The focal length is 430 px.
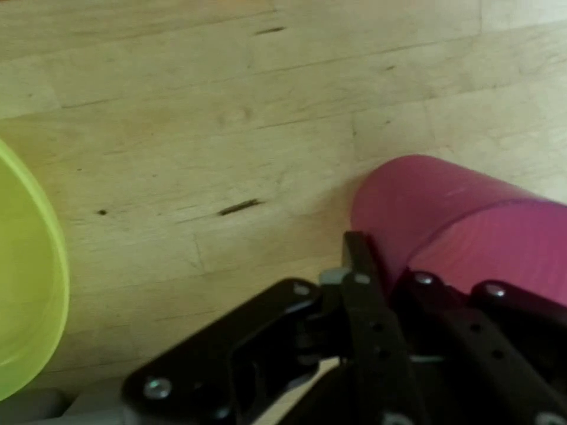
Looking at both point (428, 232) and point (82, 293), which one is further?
point (82, 293)

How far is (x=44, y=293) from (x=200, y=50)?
149 mm

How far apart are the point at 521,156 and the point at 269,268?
135 mm

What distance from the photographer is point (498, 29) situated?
0.185 m

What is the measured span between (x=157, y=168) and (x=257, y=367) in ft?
0.424

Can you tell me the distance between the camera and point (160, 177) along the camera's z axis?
20.7 centimetres

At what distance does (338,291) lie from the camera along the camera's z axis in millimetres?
128

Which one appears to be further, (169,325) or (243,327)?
(169,325)

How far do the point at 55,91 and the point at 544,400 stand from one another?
0.205 meters

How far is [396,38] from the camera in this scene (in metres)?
0.185

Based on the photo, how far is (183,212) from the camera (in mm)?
214

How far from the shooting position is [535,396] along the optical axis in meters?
0.074

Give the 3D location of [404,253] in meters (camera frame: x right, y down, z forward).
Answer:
(0.038, 0.013, 0.135)

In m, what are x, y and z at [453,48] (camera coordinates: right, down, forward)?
(0.074, -0.071, 0.188)

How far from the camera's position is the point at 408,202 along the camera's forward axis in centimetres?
15.7

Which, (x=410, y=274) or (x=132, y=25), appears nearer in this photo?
(x=410, y=274)

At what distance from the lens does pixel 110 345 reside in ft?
0.796
